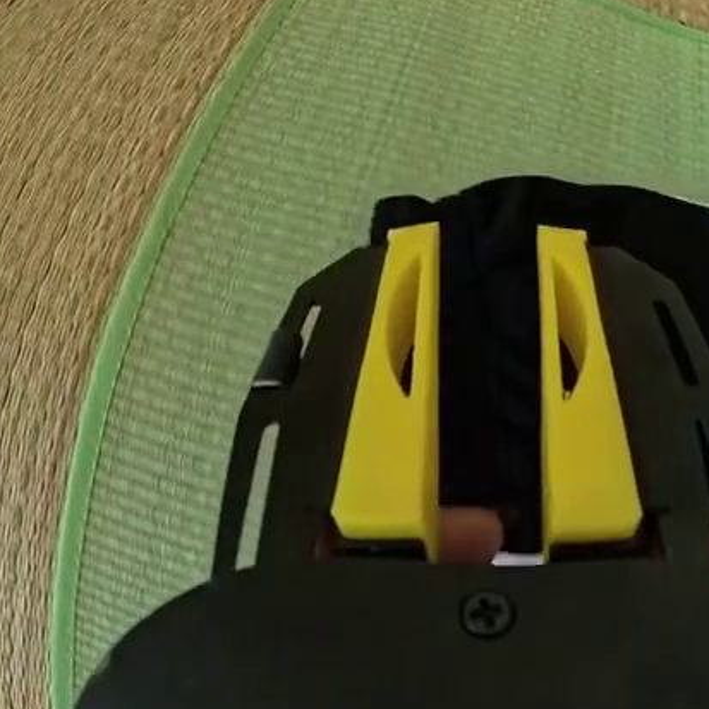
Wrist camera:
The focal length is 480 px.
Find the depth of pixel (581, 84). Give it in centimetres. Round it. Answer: approx. 28 centimetres
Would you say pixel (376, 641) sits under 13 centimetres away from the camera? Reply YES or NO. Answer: YES
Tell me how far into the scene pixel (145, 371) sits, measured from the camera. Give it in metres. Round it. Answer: approx. 0.26 metres
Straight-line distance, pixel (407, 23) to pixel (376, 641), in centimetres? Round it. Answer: approx. 35 centimetres
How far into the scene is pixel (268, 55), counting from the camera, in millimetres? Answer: approx. 285 millimetres
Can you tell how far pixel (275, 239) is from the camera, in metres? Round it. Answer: approx. 0.27 metres
